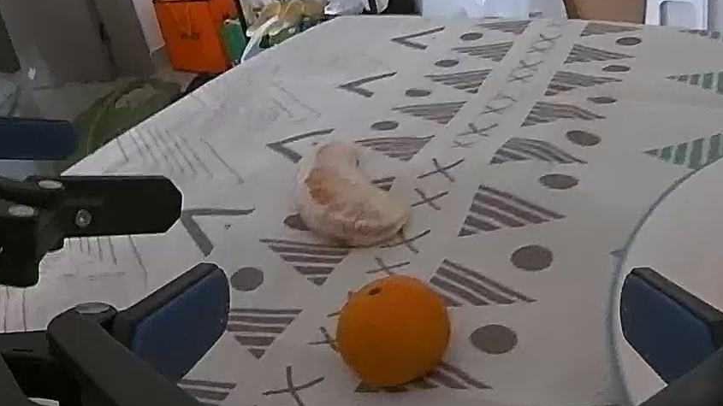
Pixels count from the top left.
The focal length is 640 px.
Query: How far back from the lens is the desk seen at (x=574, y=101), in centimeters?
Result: ~37.7 cm
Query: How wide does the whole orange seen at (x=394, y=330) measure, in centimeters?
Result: ~4.3 cm
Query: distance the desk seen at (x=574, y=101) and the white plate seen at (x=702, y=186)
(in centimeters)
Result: ~15.0 cm
